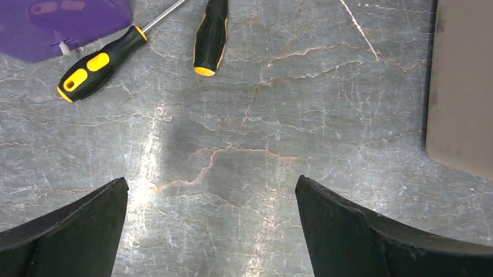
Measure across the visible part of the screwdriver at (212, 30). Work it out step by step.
True span ~ 2.3 cm
Edge pixels: (198, 28), (226, 32)
Span in the image = sqrt((226 - 198)**2 + (32 - 28)**2) = 28 px
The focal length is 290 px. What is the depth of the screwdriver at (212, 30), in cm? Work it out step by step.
Depth = focal length * true span / span in the image = 290 * 2.3 / 28 = 23.8 cm
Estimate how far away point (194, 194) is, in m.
0.273
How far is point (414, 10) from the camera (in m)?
0.264
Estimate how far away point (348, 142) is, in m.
0.276
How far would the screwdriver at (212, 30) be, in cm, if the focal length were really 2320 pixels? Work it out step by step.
Depth = focal length * true span / span in the image = 2320 * 2.3 / 28 = 190.6 cm
